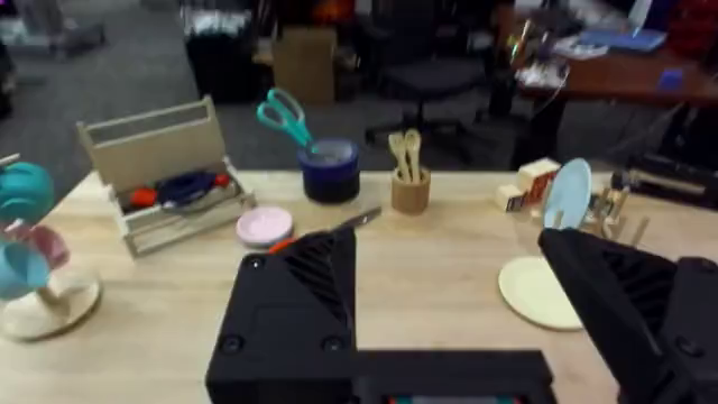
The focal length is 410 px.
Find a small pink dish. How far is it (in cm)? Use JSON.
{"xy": [265, 226], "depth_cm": 59.7}
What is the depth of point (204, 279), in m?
0.527
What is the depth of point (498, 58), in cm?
184.2
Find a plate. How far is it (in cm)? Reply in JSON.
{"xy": [530, 286], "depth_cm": 51.2}
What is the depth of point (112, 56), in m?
4.367
